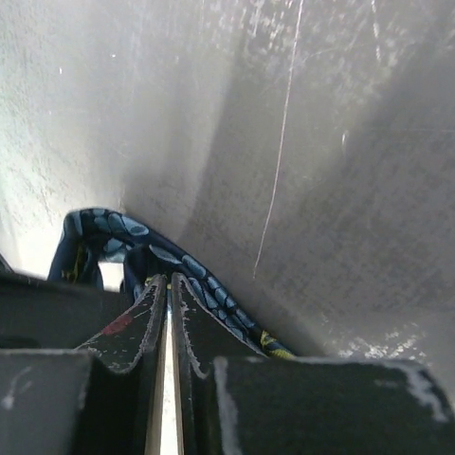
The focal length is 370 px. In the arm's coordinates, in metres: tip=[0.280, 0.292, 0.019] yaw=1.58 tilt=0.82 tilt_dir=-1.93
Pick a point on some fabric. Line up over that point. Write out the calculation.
Fabric: pixel (98, 236)
Going straight down, the gripper lands at: (179, 274)
Offset right in the image ≈ -0.036 m
Offset up in the image ≈ 0.007 m
Image right, in the arm's axes = (cos(yaw), sin(yaw)) = (cos(1.58), sin(1.58)) = (-0.009, 1.000)
Image up, in the arm's axes = (-sin(yaw), cos(yaw)) = (-1.000, -0.009)
Move = offset right · image right + offset up · image up = -0.036 · (-0.009, 1.000) + 0.007 · (-1.000, -0.009) = (-0.007, -0.036) m
Goal = tip + move = (0.280, 0.292) + (-0.007, -0.036) = (0.273, 0.256) m
Length of the move = √((-0.007)² + (-0.036)²) = 0.037 m
Lined up to begin with (within 0.02 m)? 0.037 ≥ 0.02, so no
